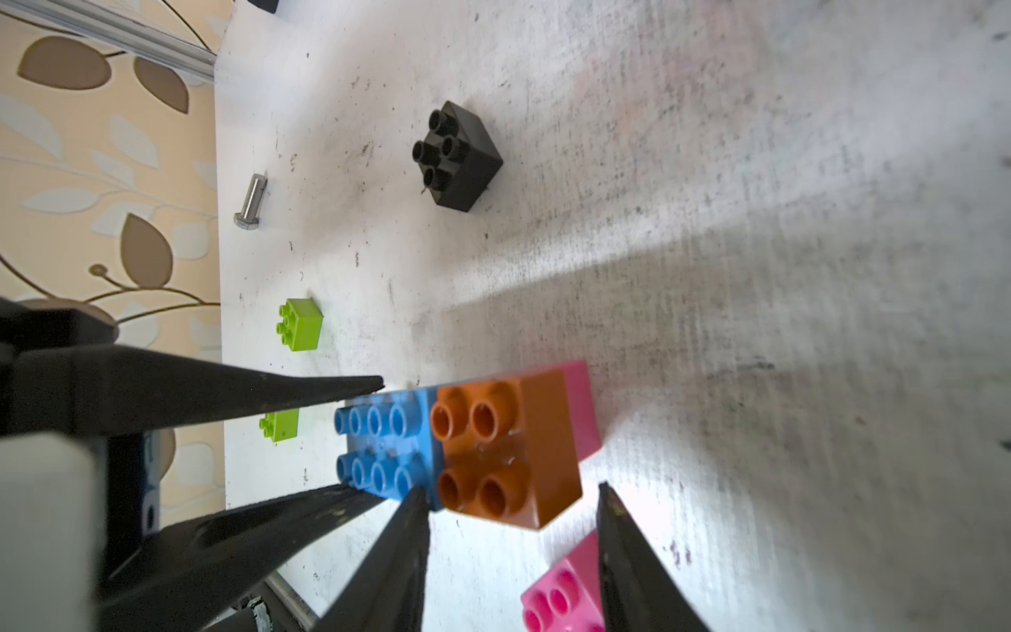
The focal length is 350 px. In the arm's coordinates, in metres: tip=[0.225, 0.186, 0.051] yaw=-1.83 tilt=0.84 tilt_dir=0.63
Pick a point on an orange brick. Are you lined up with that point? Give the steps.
Orange brick: at (506, 448)
Going straight down, the gripper lands at: (516, 510)
Gap right in the picture ~ 0.000 m
Gap up in the picture ~ 0.016 m
Picture right, in the arm's axes = (cos(yaw), sin(yaw)) = (cos(-1.83), sin(-1.83)) = (-0.256, -0.967)
Picture up, in the arm's axes = (-sin(yaw), cos(yaw)) = (0.967, -0.256)
Move = gap right * picture right + gap up * picture up = 0.000 * (-0.256, -0.967) + 0.016 * (0.967, -0.256) = (0.015, -0.004) m
New position = tip + move = (0.225, 0.186) + (0.015, -0.004) = (0.240, 0.182) m
Length of the move = sqrt(0.015**2 + (-0.004)**2) = 0.016 m
Lined up (within 0.02 m)? 0.016 < 0.02, so yes
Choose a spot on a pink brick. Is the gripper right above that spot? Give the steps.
Pink brick: at (583, 404)
Going straight down, the gripper lands at: (516, 510)
Gap right in the picture ~ -0.002 m
Gap up in the picture ~ 0.020 m
Picture right, in the arm's axes = (cos(yaw), sin(yaw)) = (cos(-1.83), sin(-1.83)) = (-0.256, -0.967)
Picture up, in the arm's axes = (-sin(yaw), cos(yaw)) = (0.967, -0.256)
Move = gap right * picture right + gap up * picture up = -0.002 * (-0.256, -0.967) + 0.020 * (0.967, -0.256) = (0.020, -0.003) m
New position = tip + move = (0.225, 0.186) + (0.020, -0.003) = (0.245, 0.183) m
Length of the move = sqrt(0.020**2 + (-0.003)**2) = 0.02022 m
Lined up (within 0.02 m)? 0.02022 >= 0.02, so no
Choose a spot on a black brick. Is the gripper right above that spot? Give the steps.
Black brick: at (457, 155)
Going straight down, the gripper lands at: (516, 510)
Gap right in the picture ~ -0.057 m
Gap up in the picture ~ 0.115 m
Picture right, in the arm's axes = (cos(yaw), sin(yaw)) = (cos(-1.83), sin(-1.83)) = (-0.256, -0.967)
Picture up, in the arm's axes = (-sin(yaw), cos(yaw)) = (0.967, -0.256)
Move = gap right * picture right + gap up * picture up = -0.057 * (-0.256, -0.967) + 0.115 * (0.967, -0.256) = (0.126, 0.026) m
New position = tip + move = (0.225, 0.186) + (0.126, 0.026) = (0.351, 0.212) m
Length of the move = sqrt(0.126**2 + 0.026**2) = 0.129 m
Lined up (within 0.02 m)? 0.129 >= 0.02, so no
